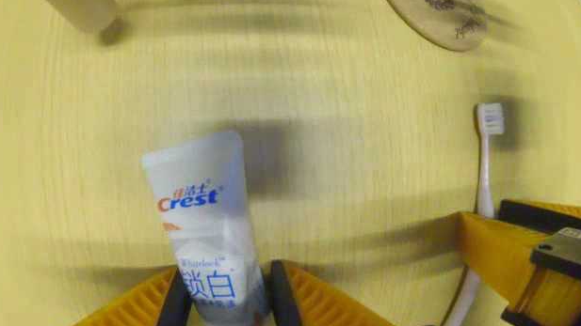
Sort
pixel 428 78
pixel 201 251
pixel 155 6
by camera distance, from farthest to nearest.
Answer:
1. pixel 428 78
2. pixel 155 6
3. pixel 201 251

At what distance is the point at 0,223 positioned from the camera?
115 mm

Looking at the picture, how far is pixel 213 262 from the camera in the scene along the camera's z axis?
112 mm

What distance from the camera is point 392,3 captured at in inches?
6.30

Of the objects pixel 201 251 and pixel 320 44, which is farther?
pixel 320 44

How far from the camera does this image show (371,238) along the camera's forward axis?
16.3cm

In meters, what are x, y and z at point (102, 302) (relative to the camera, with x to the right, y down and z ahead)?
(-0.103, 0.096, 0.131)

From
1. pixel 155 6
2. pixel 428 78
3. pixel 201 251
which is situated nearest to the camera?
pixel 201 251

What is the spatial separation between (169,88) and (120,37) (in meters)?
0.047

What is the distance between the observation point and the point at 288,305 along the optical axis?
0.359 feet

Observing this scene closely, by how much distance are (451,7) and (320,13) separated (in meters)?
0.112

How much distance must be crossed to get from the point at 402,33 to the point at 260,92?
0.103 metres

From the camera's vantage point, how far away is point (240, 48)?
0.143 metres

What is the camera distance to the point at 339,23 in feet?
0.505

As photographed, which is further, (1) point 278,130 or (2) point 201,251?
(1) point 278,130

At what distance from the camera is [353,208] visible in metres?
0.159

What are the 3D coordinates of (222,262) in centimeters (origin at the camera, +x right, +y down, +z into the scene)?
(-2.6, 4.6, 11.2)

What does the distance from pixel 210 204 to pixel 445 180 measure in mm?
144

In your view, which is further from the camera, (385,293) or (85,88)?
(385,293)

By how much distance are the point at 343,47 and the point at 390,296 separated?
174 millimetres

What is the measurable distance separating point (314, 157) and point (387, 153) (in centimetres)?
4.4

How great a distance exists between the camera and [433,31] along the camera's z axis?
16.5cm

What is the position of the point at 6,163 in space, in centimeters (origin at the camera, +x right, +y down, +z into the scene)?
(-16.3, 0.5, 11.5)
